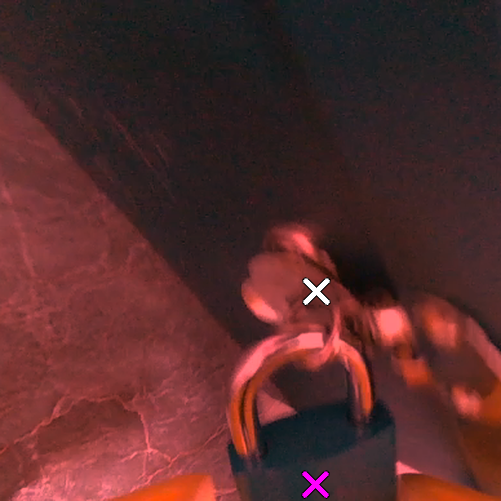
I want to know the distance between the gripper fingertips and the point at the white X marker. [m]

0.047 m

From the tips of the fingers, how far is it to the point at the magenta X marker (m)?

0.020 m

